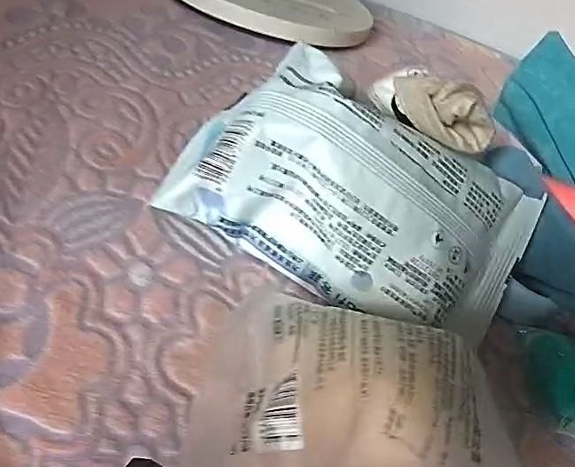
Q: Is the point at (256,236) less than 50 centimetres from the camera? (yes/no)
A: Yes.
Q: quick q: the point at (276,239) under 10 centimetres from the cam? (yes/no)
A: No.
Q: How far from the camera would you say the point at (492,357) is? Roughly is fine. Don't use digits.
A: Twenty-one centimetres.
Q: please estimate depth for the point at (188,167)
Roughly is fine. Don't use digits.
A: Nineteen centimetres.
